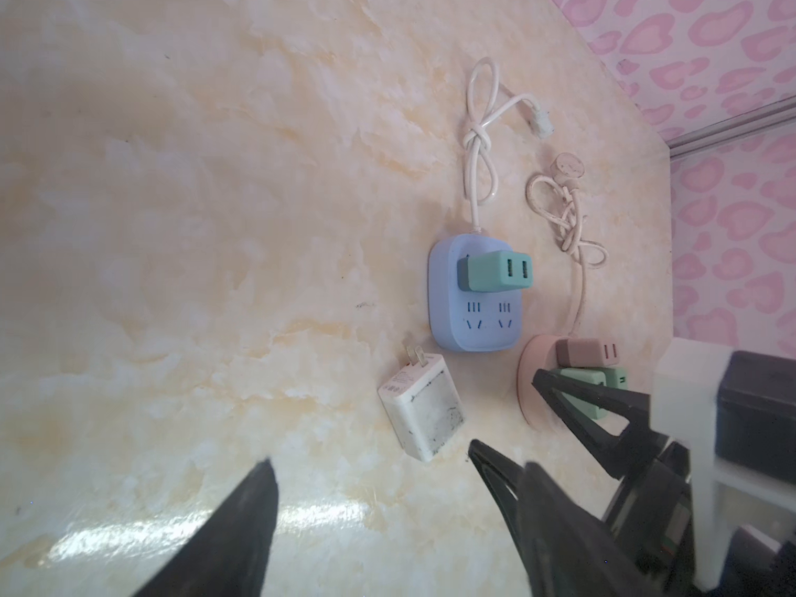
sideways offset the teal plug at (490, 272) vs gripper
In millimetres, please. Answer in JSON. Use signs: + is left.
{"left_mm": -71}
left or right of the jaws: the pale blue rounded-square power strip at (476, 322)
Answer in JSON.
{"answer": "right"}
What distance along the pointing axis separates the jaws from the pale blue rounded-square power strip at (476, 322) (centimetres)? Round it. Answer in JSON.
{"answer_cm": 20}
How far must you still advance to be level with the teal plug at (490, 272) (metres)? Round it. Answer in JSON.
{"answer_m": 0.18}
